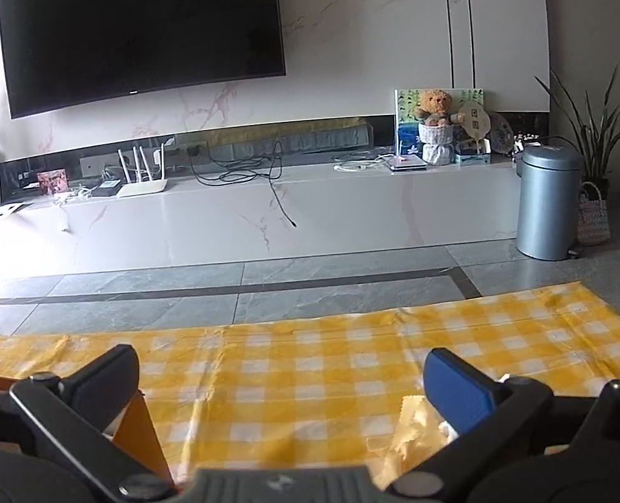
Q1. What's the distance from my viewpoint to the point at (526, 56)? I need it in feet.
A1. 5.7 ft

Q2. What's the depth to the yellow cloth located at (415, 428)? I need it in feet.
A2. 1.3 ft

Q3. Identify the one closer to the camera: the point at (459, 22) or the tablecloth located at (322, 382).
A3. The tablecloth located at (322, 382)

